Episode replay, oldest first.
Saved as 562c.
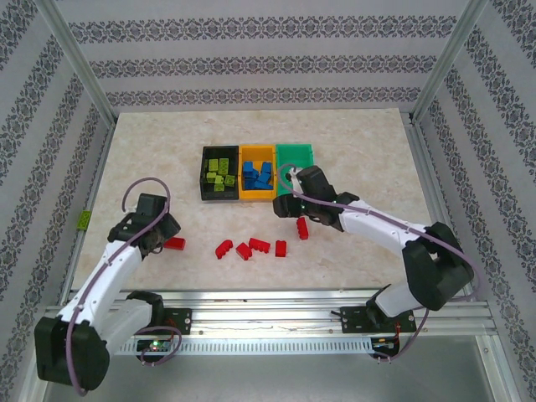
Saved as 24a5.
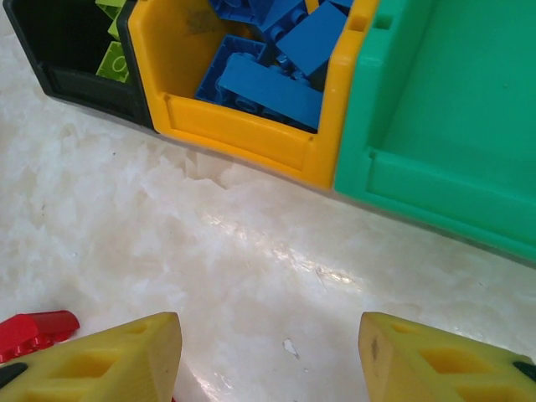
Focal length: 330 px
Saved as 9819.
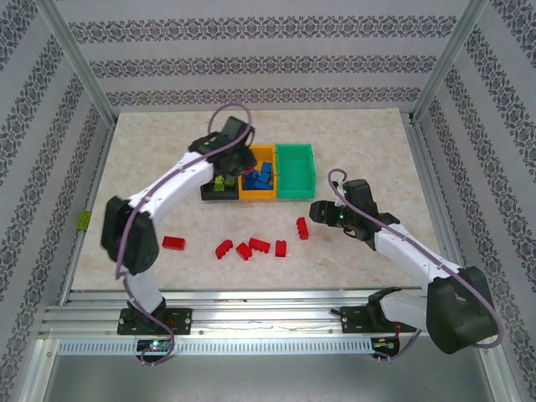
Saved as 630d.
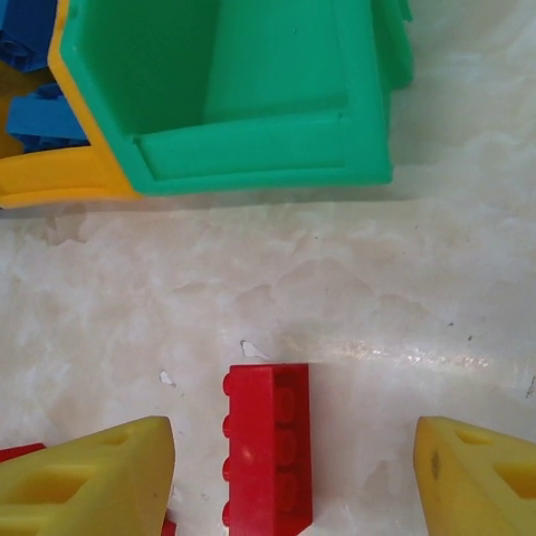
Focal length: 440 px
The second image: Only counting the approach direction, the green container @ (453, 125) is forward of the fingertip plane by 11.1cm.
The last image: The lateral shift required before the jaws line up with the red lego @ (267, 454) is 0.9cm to the left.
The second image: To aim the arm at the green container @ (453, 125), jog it 10.1cm to the right and 3.3cm up.
